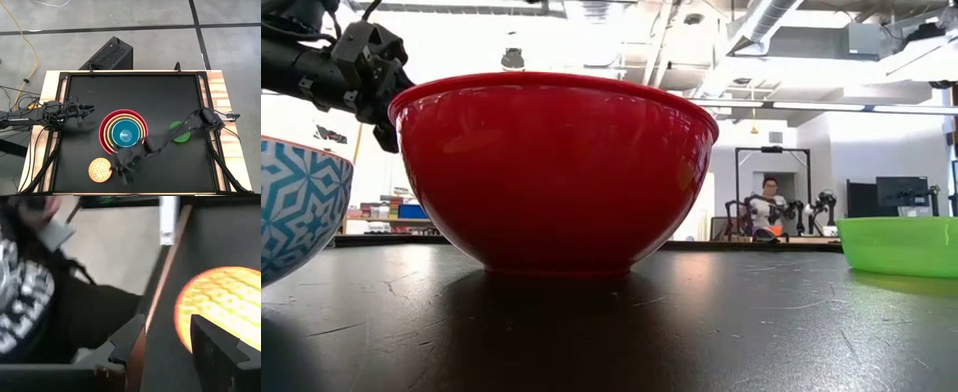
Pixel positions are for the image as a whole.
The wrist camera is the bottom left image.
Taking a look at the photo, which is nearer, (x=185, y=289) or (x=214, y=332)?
(x=214, y=332)

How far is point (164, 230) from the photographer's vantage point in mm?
357

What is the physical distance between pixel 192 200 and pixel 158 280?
0.583 feet

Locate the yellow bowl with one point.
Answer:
(239, 310)

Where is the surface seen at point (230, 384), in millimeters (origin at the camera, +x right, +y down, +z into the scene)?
(32, 29, 65)

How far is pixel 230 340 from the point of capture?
7.3 centimetres

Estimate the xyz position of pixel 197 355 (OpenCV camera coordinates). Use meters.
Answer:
(0.031, 0.028, 0.093)

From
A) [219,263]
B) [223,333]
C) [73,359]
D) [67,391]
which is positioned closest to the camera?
[67,391]

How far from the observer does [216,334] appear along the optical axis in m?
0.078

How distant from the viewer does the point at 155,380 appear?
240 millimetres

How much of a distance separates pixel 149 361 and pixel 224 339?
0.192 meters

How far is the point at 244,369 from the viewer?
0.184ft

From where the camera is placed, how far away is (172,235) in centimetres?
34.5

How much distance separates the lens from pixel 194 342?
0.315 ft

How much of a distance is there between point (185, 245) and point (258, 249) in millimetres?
104

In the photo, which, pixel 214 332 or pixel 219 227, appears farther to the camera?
pixel 219 227

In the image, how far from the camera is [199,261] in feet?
0.965

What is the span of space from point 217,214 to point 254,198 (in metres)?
0.063
